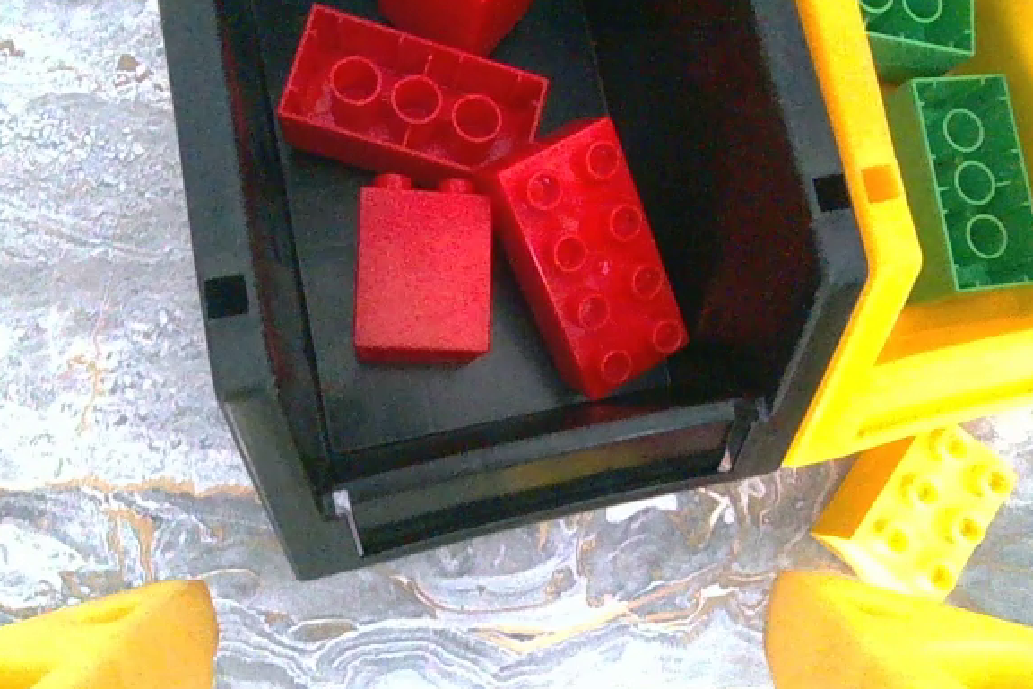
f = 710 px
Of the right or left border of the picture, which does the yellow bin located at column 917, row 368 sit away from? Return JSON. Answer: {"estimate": "left"}
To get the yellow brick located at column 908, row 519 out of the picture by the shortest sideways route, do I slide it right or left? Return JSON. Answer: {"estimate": "right"}
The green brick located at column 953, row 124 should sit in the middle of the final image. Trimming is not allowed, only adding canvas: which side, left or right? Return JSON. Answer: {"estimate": "right"}
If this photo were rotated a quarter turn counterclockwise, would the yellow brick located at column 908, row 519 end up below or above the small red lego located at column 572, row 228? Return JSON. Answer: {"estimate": "above"}
